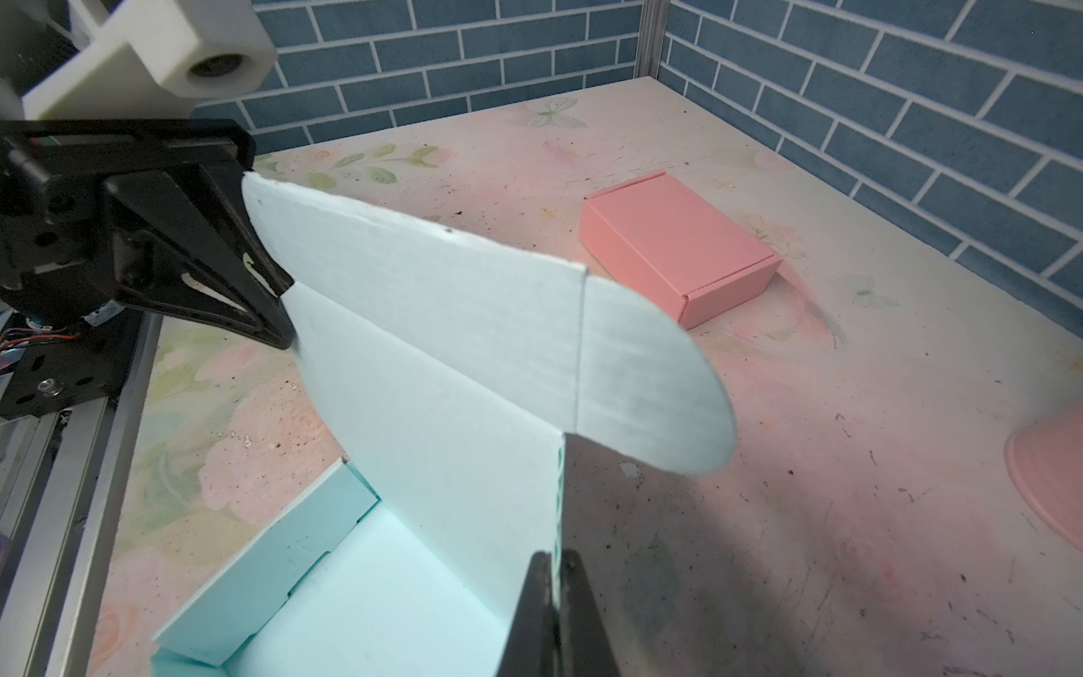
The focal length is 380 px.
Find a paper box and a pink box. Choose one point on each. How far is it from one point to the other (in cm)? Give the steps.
Paper box: at (468, 351), depth ≈ 9.8 cm
Pink box: at (671, 247), depth ≈ 32.6 cm
Difference across the image ≈ 15.0 cm
Depth difference = 32.6 - 9.8 = 22.8 cm
Total distance = √(difference across the image² + depth difference²) = √(15.0² + 22.8²) = 27.3 cm
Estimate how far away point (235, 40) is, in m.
0.133
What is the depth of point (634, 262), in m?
0.331
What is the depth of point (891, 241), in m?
0.400
